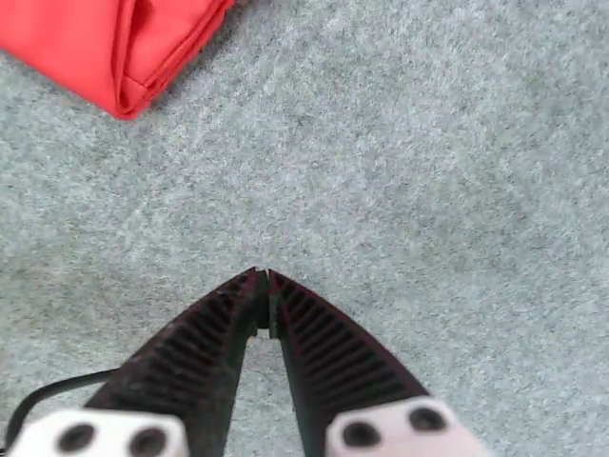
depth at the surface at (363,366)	93 millimeters
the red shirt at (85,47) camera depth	154 millimeters
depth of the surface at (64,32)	153 millimeters
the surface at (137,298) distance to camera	213 millimeters
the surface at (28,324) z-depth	211 millimeters
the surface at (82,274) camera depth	205 millimeters
